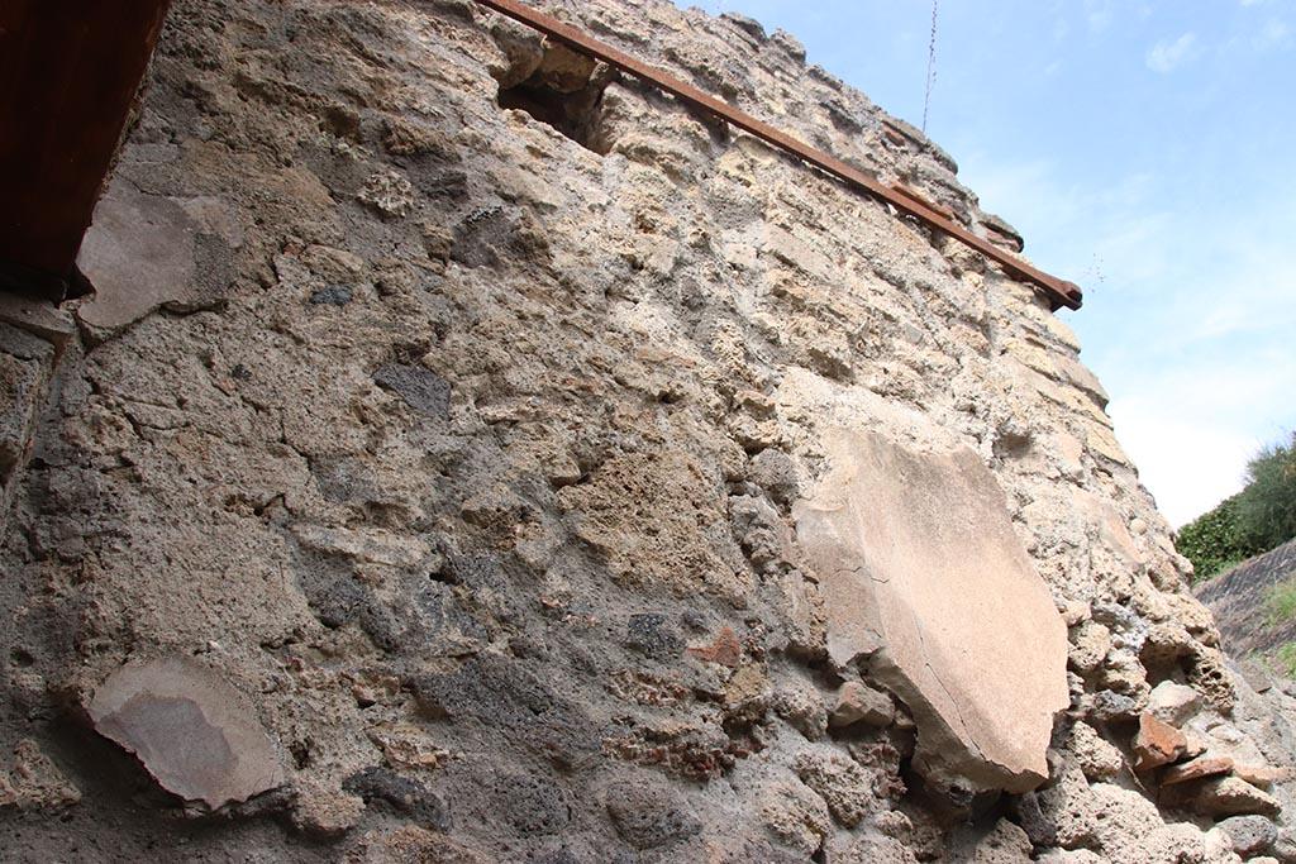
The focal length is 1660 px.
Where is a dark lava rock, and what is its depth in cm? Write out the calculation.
Position in the image: (400, 796)
Endpoints: (352, 774), (449, 820)
Size in pixels = √((449 - 352)² + (820 - 774)²) = 107 px
Physical size ≈ 16.1 cm
Distance = focal length · physical size / size in pixels = 1660 · 16.1 / 107 = 249.8 cm
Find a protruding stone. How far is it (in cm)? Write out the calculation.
Position in the image: (938, 604)
Endpoints: (846, 430), (1034, 786)
Size in pixels = √((1034 - 846)² + (786 - 430)²) = 403 px
Physical size ≈ 79.2 cm
Distance = focal length · physical size / size in pixels = 1660 · 79.2 / 403 = 326.2 cm
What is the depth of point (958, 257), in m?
4.477
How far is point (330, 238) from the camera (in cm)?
295.2
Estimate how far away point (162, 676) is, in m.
2.384
